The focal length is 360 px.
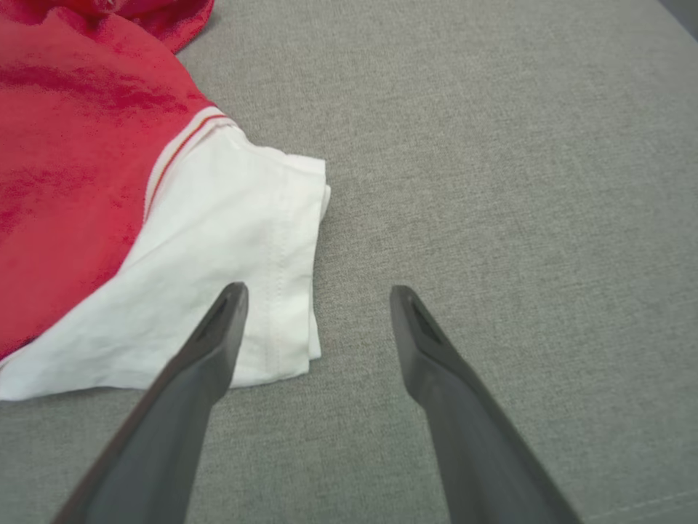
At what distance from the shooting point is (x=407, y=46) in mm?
213

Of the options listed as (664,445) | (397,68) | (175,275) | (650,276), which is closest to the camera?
(175,275)

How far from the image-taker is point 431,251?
0.550 ft

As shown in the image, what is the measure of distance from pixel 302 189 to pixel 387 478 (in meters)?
0.116

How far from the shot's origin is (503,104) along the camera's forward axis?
19.9 centimetres

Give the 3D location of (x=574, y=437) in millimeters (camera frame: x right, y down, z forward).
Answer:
(87, 68, 147)

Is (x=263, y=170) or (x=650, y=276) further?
(x=650, y=276)

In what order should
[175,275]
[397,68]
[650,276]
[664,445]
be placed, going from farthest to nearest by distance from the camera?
1. [397,68]
2. [650,276]
3. [664,445]
4. [175,275]

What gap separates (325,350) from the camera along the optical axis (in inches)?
5.96

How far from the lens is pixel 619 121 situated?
0.199 m

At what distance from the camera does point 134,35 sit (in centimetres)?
17.2

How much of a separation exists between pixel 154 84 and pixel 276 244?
10.6cm

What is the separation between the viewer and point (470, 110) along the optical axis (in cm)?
19.6

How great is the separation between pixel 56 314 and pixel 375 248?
0.449 ft

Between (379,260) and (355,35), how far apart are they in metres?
0.147

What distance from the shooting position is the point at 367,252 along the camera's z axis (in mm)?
165

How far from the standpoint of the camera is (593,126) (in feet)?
0.646

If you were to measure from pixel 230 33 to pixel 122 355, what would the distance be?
0.201m

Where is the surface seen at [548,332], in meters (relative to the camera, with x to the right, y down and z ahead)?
(0.083, 0.030, 0.160)

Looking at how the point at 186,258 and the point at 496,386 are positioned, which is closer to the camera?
the point at 186,258

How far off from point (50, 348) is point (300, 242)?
0.100 meters

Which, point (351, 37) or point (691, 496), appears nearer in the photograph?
point (691, 496)

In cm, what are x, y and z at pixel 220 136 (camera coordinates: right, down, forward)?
(-5.5, -5.4, 14.7)
